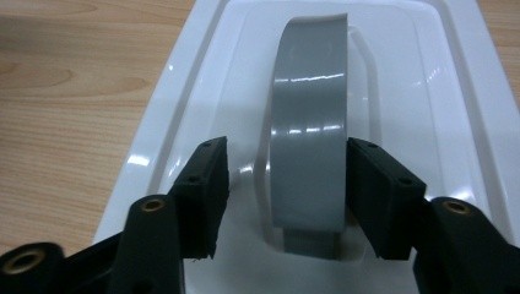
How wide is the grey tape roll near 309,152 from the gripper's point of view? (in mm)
About 26 millimeters
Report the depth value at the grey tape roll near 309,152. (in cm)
About 9.4 centimeters
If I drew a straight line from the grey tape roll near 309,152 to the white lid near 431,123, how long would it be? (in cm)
About 7.9 centimeters
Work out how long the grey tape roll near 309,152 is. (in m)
About 0.089 meters
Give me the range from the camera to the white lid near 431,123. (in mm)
About 132 millimeters
